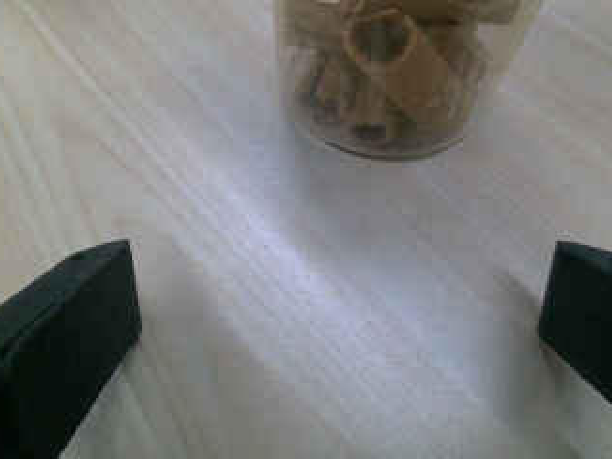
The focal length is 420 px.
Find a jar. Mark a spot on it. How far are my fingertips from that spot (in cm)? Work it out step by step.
Where the fingertips would meet: pixel (334, 261), depth ≈ 11.2 cm
Jar: pixel (393, 64), depth ≈ 9.3 cm
Forward = object depth - fingertip depth = 9.3 - 11.2 = -1.9 cm
Right of the fingertips ≈ 1.2 cm
Down from the fingertips ≈ -4.6 cm
Distance = √(forward² + right² + down²) = √((-1.9)² + 1.2² + (-4.6)²) = 5.1 cm
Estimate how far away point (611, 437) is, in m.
0.086
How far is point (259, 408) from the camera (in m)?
0.089
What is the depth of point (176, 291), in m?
0.100
